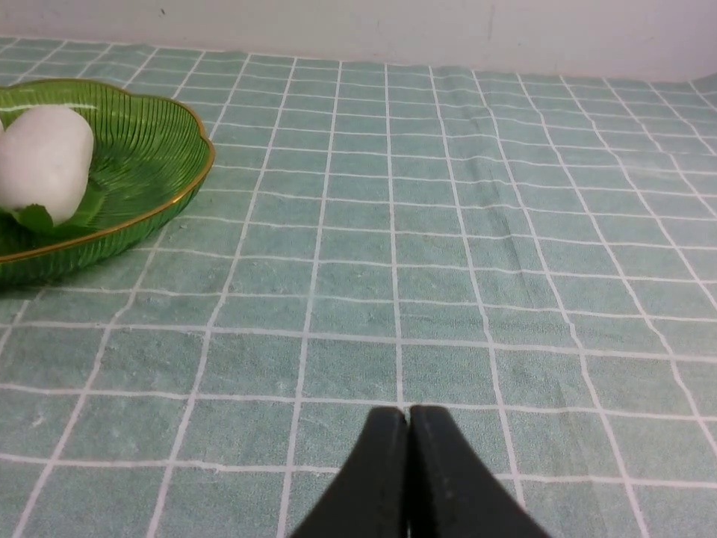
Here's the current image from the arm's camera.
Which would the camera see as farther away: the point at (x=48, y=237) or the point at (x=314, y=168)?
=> point at (x=314, y=168)
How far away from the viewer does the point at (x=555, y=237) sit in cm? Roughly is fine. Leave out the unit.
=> 46
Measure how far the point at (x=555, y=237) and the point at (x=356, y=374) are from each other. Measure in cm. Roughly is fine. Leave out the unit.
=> 20
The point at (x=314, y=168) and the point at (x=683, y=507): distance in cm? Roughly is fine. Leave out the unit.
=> 35
